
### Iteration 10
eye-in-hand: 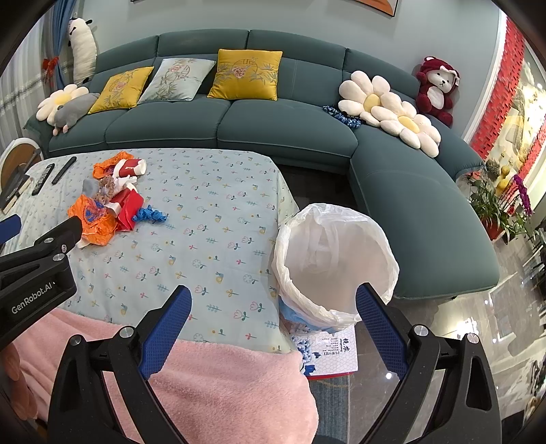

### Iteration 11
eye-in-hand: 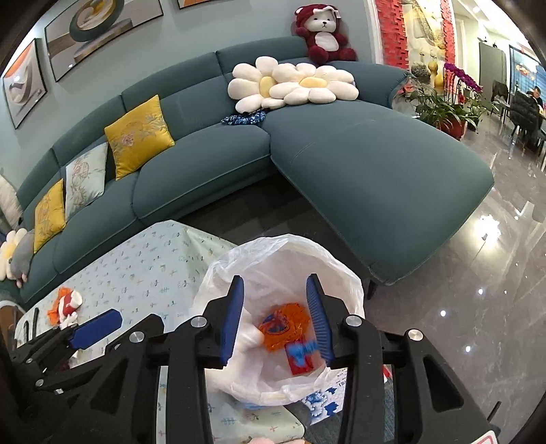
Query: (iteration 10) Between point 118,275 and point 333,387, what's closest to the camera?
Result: Point 118,275.
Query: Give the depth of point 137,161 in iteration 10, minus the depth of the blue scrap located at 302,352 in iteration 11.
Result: 3.2 in.

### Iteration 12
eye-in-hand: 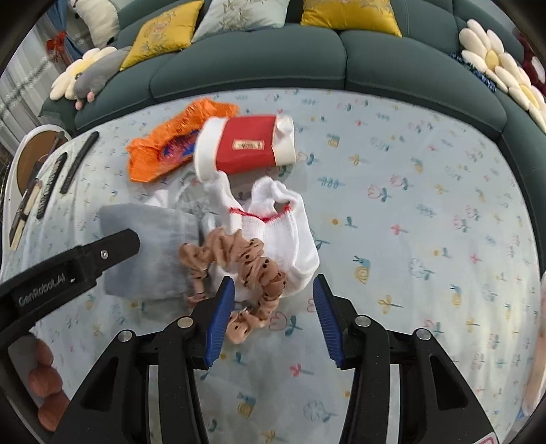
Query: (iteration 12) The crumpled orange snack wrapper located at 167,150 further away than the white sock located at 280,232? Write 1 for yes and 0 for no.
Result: 1
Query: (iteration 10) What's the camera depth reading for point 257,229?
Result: Around 17.1 in.
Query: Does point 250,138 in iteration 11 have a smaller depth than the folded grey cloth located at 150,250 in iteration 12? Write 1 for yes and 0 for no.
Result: 0
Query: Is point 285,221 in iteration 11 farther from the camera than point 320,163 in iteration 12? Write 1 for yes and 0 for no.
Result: 1
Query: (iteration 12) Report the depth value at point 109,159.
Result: Around 9.9 in.
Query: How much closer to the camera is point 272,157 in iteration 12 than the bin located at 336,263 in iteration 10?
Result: 14.6 in.
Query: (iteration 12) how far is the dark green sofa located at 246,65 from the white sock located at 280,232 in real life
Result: Around 24.6 in.
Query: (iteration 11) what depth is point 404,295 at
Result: Around 26.3 in.
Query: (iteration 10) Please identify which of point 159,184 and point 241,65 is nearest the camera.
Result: Point 159,184.
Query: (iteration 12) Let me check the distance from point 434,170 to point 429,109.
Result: Around 21.6 in.
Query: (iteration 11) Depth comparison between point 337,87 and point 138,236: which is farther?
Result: Point 337,87.
